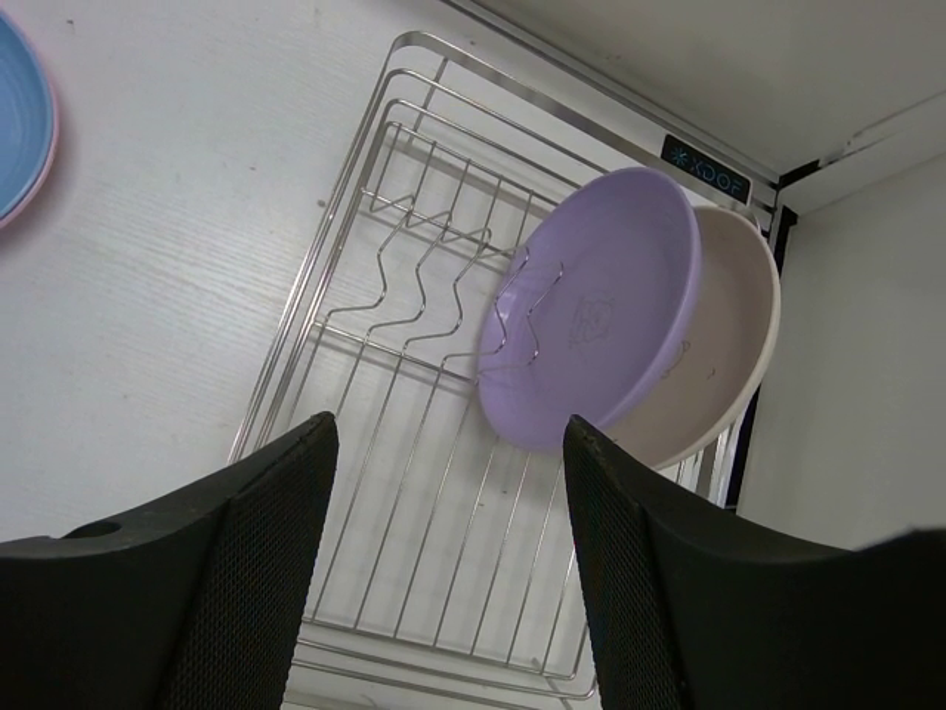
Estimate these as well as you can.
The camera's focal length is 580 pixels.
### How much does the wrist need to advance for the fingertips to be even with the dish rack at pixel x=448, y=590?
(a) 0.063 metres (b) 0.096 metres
(a)

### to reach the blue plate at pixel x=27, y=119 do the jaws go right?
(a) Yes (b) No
(b)

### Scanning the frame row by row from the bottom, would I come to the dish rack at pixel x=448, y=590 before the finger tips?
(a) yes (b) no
(a)

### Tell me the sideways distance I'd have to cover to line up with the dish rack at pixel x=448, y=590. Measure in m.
0.013 metres left

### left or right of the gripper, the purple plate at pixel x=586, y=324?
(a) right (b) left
(a)

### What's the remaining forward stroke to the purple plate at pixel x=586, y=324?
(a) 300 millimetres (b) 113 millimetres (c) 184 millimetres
(c)

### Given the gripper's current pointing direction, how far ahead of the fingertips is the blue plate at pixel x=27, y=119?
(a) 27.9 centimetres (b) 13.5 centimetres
(a)

